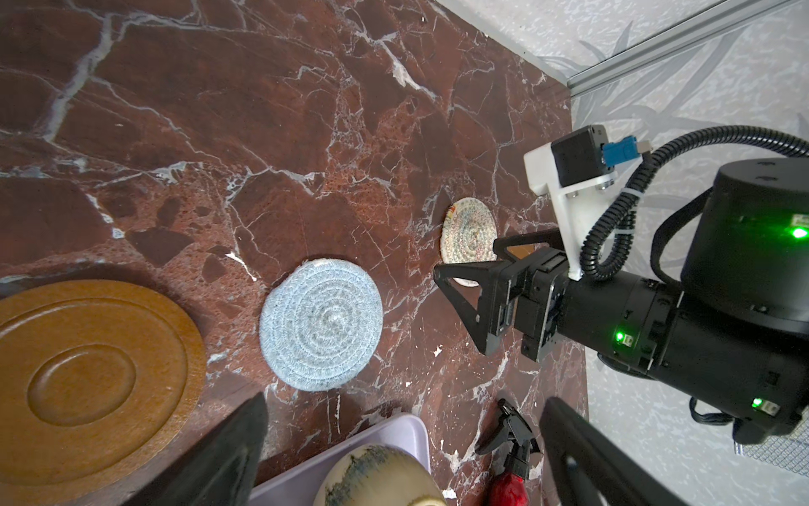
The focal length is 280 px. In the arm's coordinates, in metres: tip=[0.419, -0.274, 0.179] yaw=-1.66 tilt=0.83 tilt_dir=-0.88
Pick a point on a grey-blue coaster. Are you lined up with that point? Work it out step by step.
Grey-blue coaster: pixel (321, 313)
Where the gripper would land if it went straight down: (273, 338)
Offset right in the picture ≈ 0.038 m
Offset up in the picture ≈ 0.014 m
Picture right, in the arm's axes = (cos(yaw), sin(yaw)) = (cos(-1.66), sin(-1.66)) = (-0.089, -0.996)
Picture up, in the arm's axes = (-sin(yaw), cos(yaw)) = (0.996, -0.089)
Move = offset right * picture right + offset up * picture up = 0.038 * (-0.089, -0.996) + 0.014 * (0.996, -0.089) = (0.011, -0.039) m
Target = tip + move = (0.419, -0.274) + (0.011, -0.039) = (0.430, -0.313) m
Distance to move = sqrt(0.011^2 + (-0.039)^2) = 0.041 m
Lined up (within 0.02 m)? 0.041 >= 0.02, so no
